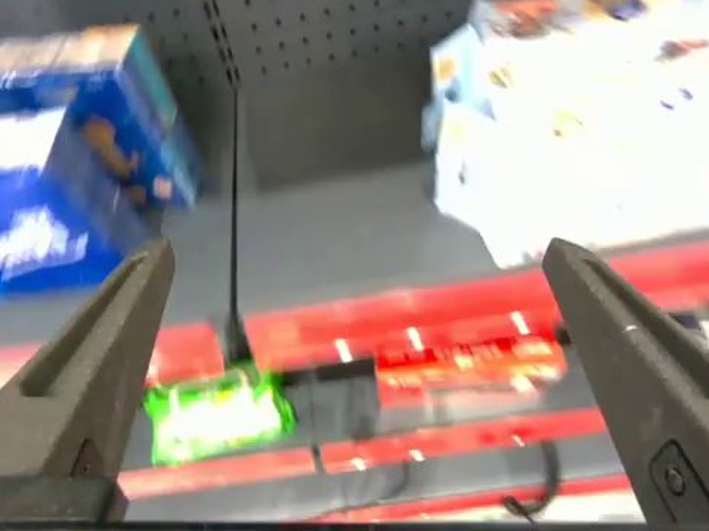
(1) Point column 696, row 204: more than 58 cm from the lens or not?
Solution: no
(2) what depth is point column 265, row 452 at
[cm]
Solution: 67 cm
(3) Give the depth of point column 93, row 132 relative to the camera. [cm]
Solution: 35 cm
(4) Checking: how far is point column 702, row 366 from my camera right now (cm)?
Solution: 8 cm
